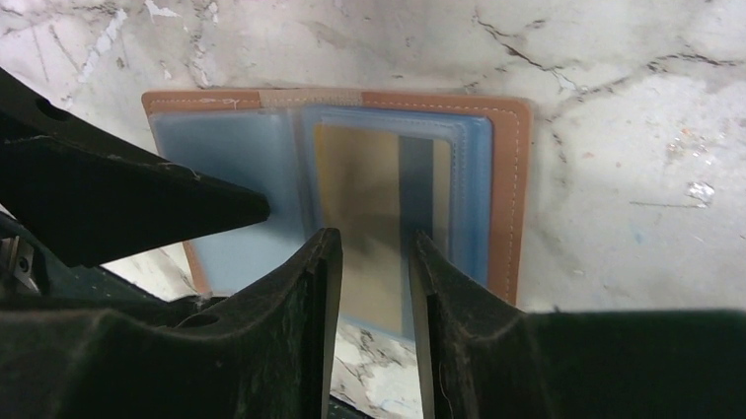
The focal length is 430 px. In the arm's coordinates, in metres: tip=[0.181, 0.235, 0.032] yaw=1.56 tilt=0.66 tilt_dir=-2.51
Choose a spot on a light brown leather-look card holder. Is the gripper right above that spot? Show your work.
Light brown leather-look card holder: at (507, 112)
Spot straight below the gripper: (389, 224)
Error right in the picture ≈ 0.039 m
Error up in the picture ≈ 0.044 m
Picture right, in the arm's axes = (cos(yaw), sin(yaw)) = (cos(1.56), sin(1.56)) = (0.011, 1.000)
Picture up, in the arm's axes = (-sin(yaw), cos(yaw)) = (-1.000, 0.011)
Move = error right × picture right + error up × picture up = 0.039 × (0.011, 1.000) + 0.044 × (-1.000, 0.011) = (-0.044, 0.039) m
Target = tip + move = (0.181, 0.235) + (-0.044, 0.039) = (0.137, 0.274) m
Distance to move = √((-0.044)² + 0.039²) = 0.059 m
Lined up (within 0.02 m)? 0.059 ≥ 0.02, so no
